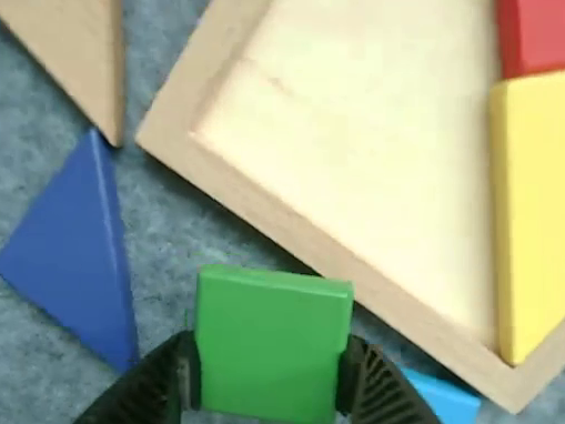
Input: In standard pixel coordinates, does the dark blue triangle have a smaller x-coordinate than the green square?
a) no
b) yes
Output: b) yes
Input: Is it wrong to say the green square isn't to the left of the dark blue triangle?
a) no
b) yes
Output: a) no
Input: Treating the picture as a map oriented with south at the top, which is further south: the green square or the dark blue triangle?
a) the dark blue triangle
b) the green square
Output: a) the dark blue triangle
